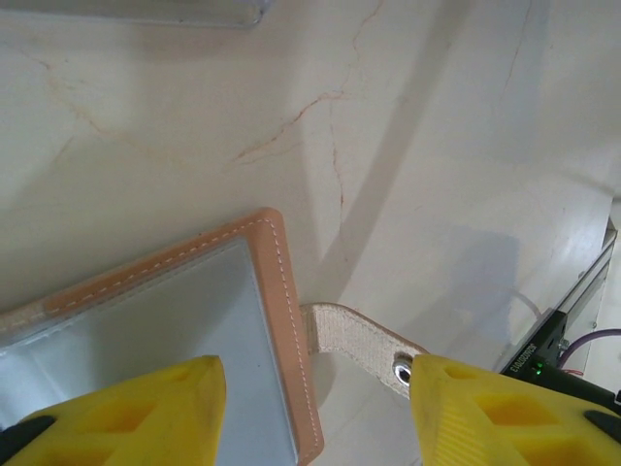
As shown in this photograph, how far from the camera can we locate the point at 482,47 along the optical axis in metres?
0.169

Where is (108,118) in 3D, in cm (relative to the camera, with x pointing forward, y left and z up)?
(7.9, 4.2, 2.4)

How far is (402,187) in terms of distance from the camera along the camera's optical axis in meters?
0.154

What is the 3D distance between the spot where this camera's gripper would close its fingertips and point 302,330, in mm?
30

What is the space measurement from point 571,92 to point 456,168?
15.4 cm

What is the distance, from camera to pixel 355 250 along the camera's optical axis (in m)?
0.143

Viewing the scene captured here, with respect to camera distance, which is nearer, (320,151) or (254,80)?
(254,80)

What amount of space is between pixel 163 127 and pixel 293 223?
48 mm

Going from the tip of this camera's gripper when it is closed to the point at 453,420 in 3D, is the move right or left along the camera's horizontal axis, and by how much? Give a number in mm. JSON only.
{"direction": "right", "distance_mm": 24}

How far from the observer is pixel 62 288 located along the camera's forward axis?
0.264 feet

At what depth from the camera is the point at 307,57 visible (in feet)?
0.354

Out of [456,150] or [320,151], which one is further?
[456,150]

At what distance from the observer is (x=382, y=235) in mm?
152

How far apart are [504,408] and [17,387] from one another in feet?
0.305

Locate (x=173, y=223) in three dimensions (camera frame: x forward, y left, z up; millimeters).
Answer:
(93, 34, 2)

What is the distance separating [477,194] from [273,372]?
0.144 metres

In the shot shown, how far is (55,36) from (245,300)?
0.234 ft

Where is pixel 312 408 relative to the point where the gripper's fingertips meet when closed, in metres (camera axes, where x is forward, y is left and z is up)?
(0.040, 0.001, -0.027)

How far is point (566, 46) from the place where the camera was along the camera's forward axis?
0.768ft

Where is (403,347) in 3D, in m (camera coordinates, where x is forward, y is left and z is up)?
(0.110, -0.027, -0.033)

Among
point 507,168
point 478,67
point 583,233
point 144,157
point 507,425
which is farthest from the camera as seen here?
point 583,233

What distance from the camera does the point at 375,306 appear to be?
0.529 feet

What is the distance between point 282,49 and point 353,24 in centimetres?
2.9

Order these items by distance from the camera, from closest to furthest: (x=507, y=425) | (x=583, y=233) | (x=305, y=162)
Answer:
(x=507, y=425)
(x=305, y=162)
(x=583, y=233)

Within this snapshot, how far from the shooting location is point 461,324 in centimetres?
22.7

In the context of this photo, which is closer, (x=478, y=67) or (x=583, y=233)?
(x=478, y=67)

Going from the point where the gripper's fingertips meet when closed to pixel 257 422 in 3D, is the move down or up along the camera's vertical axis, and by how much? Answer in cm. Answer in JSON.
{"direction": "down", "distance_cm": 2.5}
